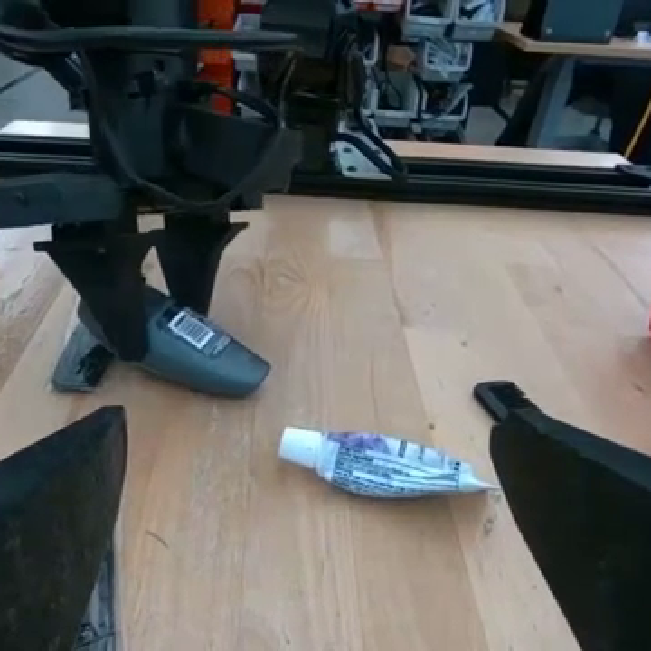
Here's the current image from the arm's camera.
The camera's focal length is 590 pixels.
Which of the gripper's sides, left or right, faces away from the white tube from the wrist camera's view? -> left
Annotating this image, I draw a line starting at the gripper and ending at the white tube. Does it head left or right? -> right
